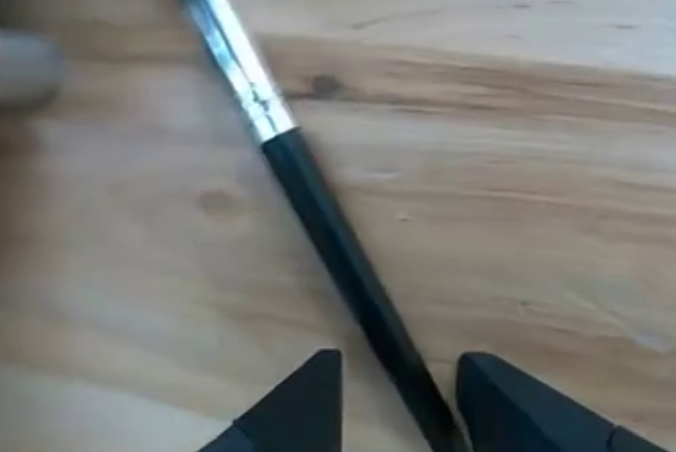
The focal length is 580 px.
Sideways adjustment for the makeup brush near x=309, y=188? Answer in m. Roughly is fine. Left by 0.02 m
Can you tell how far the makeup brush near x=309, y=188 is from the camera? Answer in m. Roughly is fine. Approximately 0.10 m
